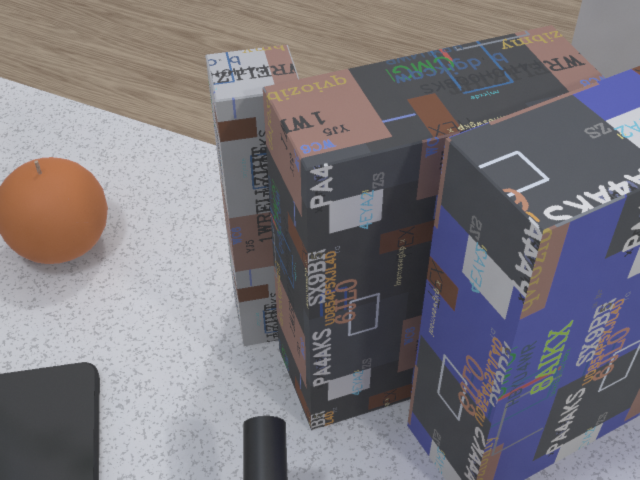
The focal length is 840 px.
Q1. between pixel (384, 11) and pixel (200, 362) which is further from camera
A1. pixel (384, 11)

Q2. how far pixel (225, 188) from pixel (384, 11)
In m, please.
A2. 1.702

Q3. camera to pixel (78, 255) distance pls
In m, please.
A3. 0.577

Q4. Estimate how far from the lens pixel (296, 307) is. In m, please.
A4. 0.448

